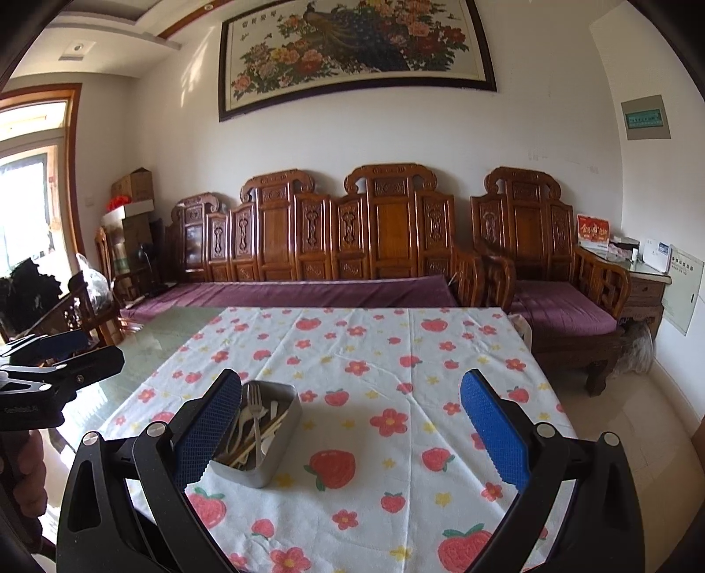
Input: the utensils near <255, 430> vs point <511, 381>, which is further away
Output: Point <511, 381>.
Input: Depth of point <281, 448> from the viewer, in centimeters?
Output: 39.1 cm.
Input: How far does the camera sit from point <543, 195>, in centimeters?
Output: 122.0 cm.
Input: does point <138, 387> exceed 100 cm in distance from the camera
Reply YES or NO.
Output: NO.
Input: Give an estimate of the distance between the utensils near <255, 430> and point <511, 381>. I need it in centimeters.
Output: 53.1 cm.
